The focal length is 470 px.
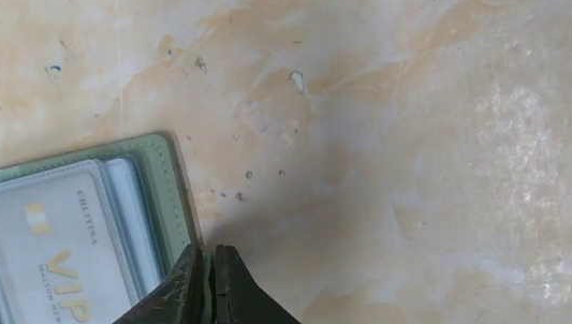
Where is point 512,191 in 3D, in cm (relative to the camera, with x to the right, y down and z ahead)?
(5.9, 0.8, 13.1)

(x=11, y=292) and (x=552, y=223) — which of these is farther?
(x=11, y=292)

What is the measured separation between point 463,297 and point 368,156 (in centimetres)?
4.9

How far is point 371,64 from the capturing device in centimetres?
13.3

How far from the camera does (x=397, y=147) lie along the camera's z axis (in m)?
0.135

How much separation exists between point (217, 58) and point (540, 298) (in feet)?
0.372

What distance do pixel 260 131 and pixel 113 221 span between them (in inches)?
2.18

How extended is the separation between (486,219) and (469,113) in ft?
0.096

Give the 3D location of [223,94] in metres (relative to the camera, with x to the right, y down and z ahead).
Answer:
(-0.019, -0.020, 0.142)

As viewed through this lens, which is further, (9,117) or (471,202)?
(9,117)

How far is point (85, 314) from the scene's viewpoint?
0.498 feet

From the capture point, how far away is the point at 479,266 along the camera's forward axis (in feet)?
0.444

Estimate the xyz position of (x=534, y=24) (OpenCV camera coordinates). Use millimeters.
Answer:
(60, -34, 124)

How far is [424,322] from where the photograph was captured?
141 millimetres

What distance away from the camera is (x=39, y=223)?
150 millimetres

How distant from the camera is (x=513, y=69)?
0.415 feet

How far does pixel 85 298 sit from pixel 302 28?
113 millimetres

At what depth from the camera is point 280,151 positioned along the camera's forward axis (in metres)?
0.141

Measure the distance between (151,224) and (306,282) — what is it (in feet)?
0.175

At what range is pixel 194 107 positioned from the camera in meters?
0.145
